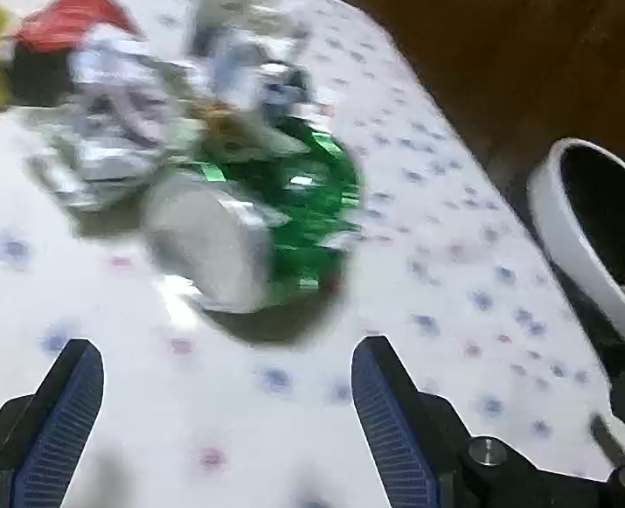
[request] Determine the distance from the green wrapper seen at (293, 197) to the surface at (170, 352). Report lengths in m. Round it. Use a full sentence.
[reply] As the crow flies, the green wrapper seen at (293, 197) to the surface at (170, 352) is 0.08m.
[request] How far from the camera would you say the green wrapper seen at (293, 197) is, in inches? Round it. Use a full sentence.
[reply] Measured from the camera, the green wrapper seen at (293, 197) is 9in away.
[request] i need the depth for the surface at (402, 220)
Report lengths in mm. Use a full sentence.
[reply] Along the camera's viewing axis, the surface at (402, 220) is 284mm out.
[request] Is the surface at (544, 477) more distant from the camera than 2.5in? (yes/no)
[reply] yes
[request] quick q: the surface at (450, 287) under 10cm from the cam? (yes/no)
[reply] no
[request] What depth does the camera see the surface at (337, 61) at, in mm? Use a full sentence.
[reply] The range from the camera to the surface at (337, 61) is 360mm.
